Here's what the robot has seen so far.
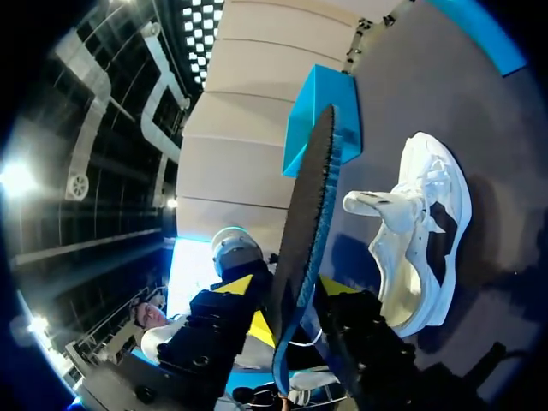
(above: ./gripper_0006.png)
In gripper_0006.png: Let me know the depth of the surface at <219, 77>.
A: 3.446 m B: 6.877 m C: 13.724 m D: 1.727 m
D: 1.727 m
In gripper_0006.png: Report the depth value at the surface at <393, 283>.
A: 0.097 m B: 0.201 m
B: 0.201 m
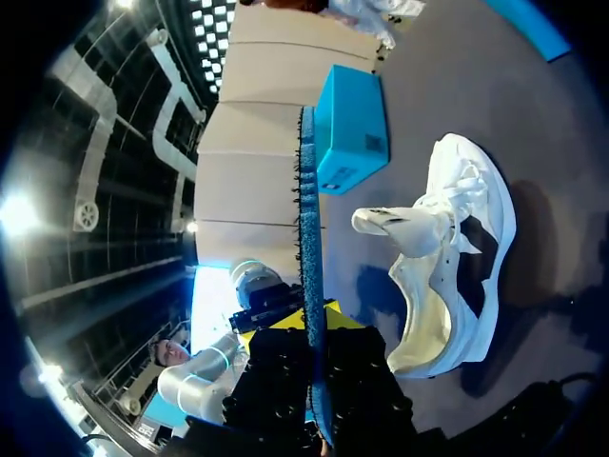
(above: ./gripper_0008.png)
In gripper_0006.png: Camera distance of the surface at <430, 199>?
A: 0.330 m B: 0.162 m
B: 0.162 m
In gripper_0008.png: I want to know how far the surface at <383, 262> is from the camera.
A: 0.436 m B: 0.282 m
A: 0.436 m
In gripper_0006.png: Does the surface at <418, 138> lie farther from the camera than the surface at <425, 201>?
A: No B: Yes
B: Yes
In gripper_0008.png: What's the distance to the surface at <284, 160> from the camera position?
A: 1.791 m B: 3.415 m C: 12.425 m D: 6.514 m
A: 1.791 m
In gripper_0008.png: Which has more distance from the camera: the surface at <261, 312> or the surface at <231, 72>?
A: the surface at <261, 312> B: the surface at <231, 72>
B: the surface at <231, 72>
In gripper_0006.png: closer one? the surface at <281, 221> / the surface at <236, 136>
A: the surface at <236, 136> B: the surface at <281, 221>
A: the surface at <236, 136>
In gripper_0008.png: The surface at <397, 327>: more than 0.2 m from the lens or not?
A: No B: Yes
B: Yes
